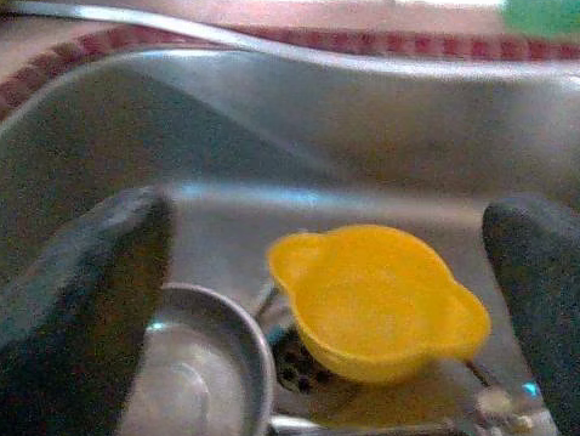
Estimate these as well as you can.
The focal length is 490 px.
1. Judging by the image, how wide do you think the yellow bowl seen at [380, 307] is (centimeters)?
10.1 cm
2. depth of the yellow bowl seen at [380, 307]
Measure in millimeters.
293 mm
